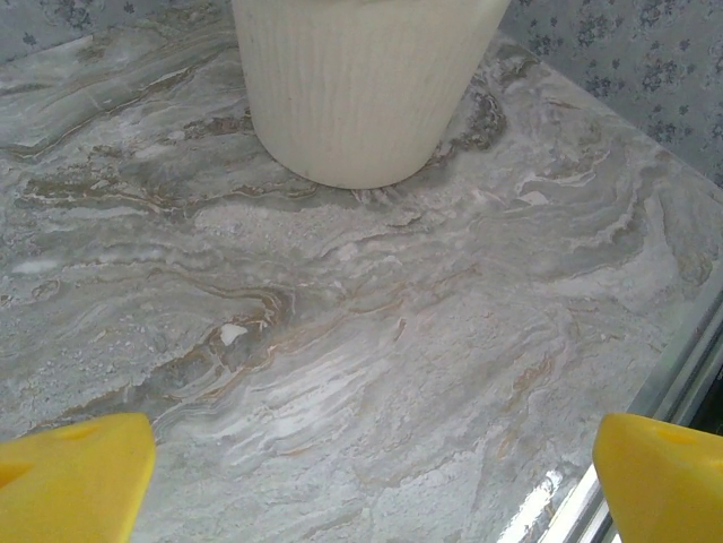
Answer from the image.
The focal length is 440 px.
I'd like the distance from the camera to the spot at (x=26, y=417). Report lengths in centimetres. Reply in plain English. 32.4 cm, roughly.
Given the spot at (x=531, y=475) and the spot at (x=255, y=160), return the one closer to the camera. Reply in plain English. The closer one is the spot at (x=531, y=475).
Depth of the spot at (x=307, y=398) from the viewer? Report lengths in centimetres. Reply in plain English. The camera is 36.3 cm from the spot at (x=307, y=398).
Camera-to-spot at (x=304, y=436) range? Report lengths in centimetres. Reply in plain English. Maybe 34.9 cm.
